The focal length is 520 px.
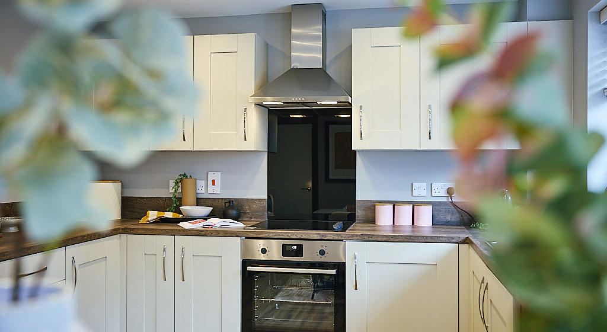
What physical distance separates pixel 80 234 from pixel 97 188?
0.78m

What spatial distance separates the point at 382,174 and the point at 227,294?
137 cm

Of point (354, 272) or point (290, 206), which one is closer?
point (354, 272)

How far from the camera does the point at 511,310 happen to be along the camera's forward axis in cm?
195

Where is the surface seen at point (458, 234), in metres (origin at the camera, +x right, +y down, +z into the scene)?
(0.92, 0.41, 3.08)

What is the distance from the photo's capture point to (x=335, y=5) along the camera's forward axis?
364cm

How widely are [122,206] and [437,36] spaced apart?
8.86 ft

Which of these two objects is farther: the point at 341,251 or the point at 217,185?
the point at 217,185

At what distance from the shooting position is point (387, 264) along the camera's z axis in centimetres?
312

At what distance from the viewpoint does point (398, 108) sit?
11.1 feet

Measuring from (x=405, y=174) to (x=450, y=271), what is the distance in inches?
33.9

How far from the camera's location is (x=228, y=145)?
3588 millimetres

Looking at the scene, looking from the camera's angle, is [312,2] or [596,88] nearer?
[596,88]

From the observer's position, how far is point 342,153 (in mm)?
3770

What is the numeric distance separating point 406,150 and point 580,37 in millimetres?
1266

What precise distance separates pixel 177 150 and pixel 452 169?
78.8 inches

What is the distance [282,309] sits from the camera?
3.19m

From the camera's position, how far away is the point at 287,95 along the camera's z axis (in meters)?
3.41

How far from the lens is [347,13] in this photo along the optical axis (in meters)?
3.79

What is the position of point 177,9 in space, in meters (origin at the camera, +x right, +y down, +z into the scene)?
(-0.92, -1.14, 3.76)

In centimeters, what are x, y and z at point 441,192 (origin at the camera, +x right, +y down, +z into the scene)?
(97, 19, 363)
